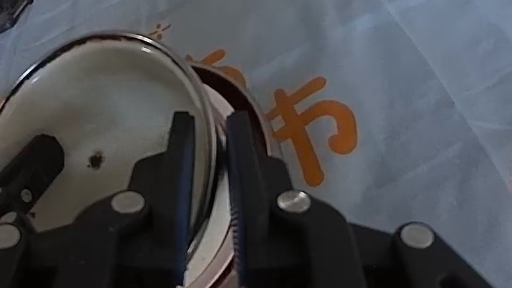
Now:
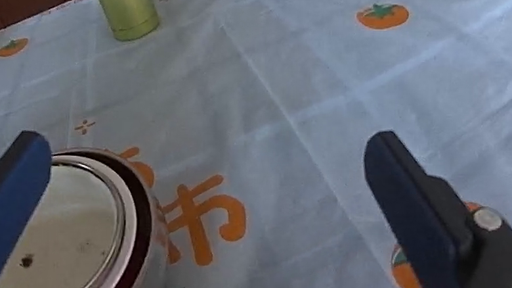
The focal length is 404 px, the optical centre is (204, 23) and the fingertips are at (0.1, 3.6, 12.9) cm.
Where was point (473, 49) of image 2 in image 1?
out of view
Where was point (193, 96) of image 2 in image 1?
out of view
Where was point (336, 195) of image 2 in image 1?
[451, 97]
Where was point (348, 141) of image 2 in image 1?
[455, 35]
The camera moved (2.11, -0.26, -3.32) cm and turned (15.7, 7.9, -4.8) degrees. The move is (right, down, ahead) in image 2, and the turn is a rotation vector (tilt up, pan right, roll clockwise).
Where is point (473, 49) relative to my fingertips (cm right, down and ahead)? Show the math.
In image 1: out of view, so can't triangulate
Estimated depth ≈ 26.4 cm
Right of the camera ≈ 21.0 cm
Down from the camera ≈ 2.0 cm
From the fingertips = (right, down, depth) - fingertips = (21.0, 2.0, 26.4) - (0.1, 3.6, 12.9) = (20.9, -1.6, 13.5) cm
Would the fingertips close on that exact spot? no
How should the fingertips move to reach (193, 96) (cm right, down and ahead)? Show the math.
In image 1: out of view, so can't triangulate
Estimated depth ≈ 32.9 cm
Right of the camera = (x - centre x) * depth / focal length = (193 - 204) * 32.9 / 404 = -0.9 cm
Down from the camera = (y - centre y) * depth / focal length = (96 - 23) * 32.9 / 404 = 5.9 cm
From the fingertips = (right, down, depth) - fingertips = (-0.9, 5.9, 32.9) - (0.1, 3.6, 12.9) = (-1.0, 2.3, 20.0) cm
Would the fingertips close on that exact spot? no
